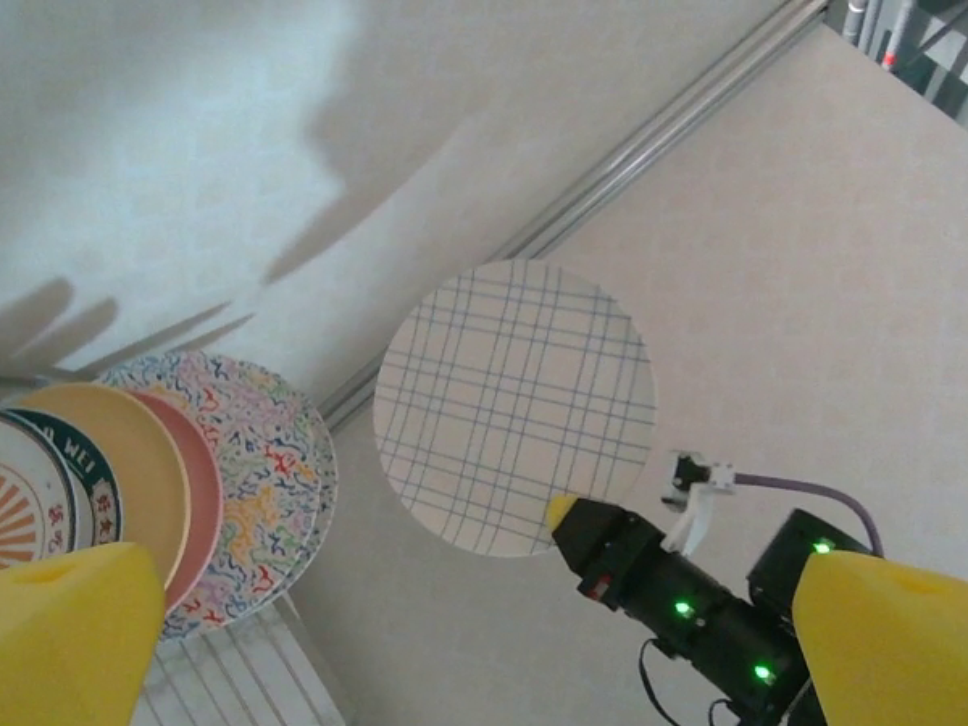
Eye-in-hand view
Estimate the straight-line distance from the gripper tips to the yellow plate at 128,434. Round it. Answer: around 45 cm
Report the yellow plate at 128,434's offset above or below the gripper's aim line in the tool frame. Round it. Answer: 19 cm down
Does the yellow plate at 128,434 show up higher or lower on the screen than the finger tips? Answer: higher
